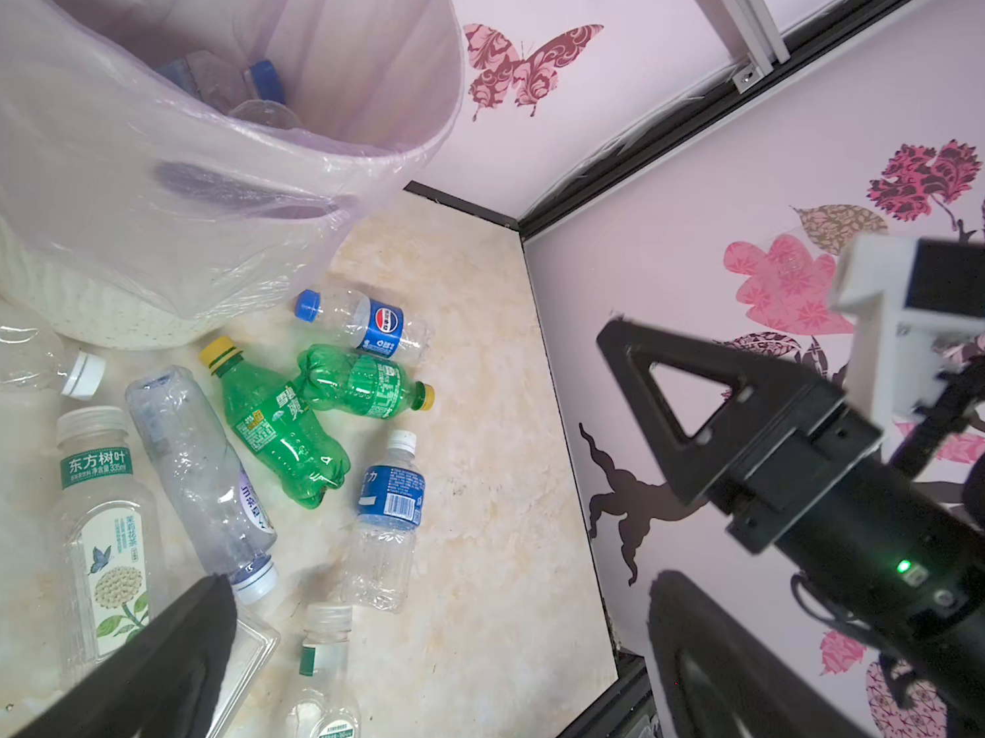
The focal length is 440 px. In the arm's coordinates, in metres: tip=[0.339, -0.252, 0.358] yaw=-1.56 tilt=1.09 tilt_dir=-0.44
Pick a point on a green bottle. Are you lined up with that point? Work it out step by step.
Green bottle: pixel (270, 419)
Going straight down, the gripper lands at: (138, 590)
Offset right in the image: about 0.056 m
Offset up in the image: about 0.121 m
Image right, in the arm's axes = (cos(yaw), sin(yaw)) = (cos(-1.56), sin(-1.56)) = (0.011, -1.000)
Image up, in the arm's axes = (-sin(yaw), cos(yaw)) = (1.000, 0.011)
Move = offset right * image right + offset up * image up = 0.056 * (0.011, -1.000) + 0.121 * (1.000, 0.011) = (0.122, -0.055) m
Goal = tip + move = (0.339, -0.252) + (0.122, -0.055) = (0.461, -0.307) m
Distance to move = sqrt(0.122^2 + (-0.055)^2) = 0.134 m
Lined up (within 0.02 m)? 0.134 >= 0.02, so no
